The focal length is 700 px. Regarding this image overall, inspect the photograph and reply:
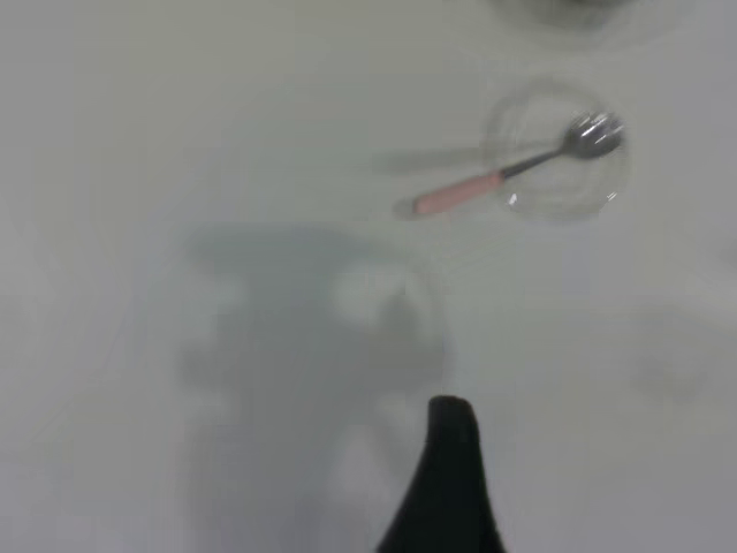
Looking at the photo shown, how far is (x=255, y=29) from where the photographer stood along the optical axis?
439 mm

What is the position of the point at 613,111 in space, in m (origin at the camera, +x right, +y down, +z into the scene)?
(0.151, -0.111, 0.453)

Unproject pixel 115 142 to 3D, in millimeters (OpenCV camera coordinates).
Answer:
(-158, -87, 431)

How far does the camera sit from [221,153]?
436 mm

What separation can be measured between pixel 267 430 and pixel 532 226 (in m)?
0.210

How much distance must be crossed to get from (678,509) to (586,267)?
0.545 feet

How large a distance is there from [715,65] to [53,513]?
0.498 meters

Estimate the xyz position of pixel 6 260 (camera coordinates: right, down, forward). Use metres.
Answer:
(-0.221, -0.014, 0.426)

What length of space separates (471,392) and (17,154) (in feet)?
1.023

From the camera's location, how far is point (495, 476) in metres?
0.447

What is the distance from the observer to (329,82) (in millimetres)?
442

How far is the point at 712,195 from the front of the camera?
45.6 centimetres

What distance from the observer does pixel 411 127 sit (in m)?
0.445

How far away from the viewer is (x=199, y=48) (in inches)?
17.18

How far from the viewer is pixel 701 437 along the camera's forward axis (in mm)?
456

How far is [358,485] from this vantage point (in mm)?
440

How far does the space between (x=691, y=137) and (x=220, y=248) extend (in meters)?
0.307

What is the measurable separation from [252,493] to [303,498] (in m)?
0.031
